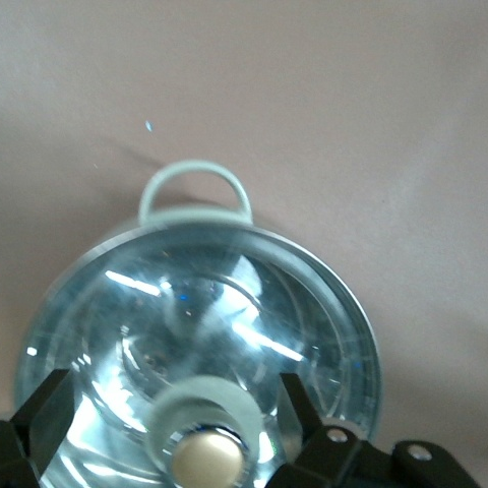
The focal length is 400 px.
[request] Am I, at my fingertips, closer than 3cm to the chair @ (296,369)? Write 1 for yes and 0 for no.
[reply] I can't spot any chair.
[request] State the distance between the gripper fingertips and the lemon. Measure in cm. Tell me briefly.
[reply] I can't tell, because I don't see any lemon.
